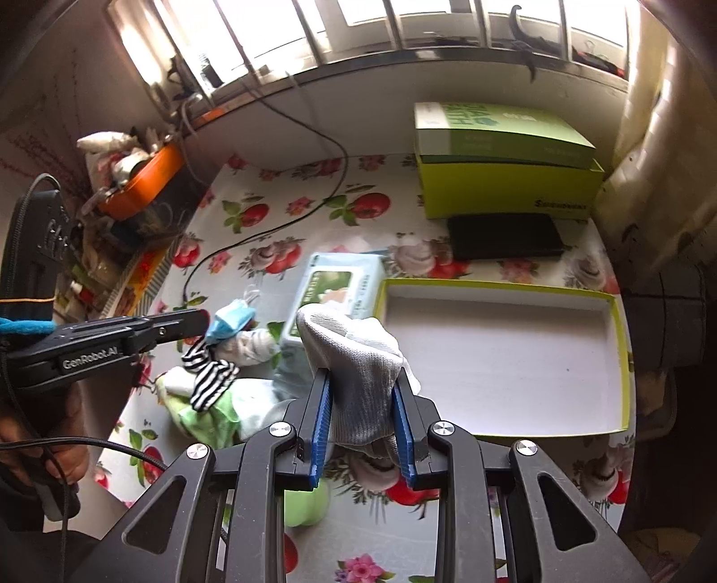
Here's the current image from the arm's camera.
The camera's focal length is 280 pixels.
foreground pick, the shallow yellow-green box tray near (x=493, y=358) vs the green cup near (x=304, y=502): green cup
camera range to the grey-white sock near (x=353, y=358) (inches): 4.1
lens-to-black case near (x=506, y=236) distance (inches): 12.7
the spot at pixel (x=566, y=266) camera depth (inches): 11.3
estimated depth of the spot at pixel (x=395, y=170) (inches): 18.7
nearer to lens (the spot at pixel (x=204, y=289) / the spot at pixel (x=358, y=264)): spot at pixel (x=358, y=264)
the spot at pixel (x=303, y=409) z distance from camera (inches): 3.7
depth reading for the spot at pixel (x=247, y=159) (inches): 21.8
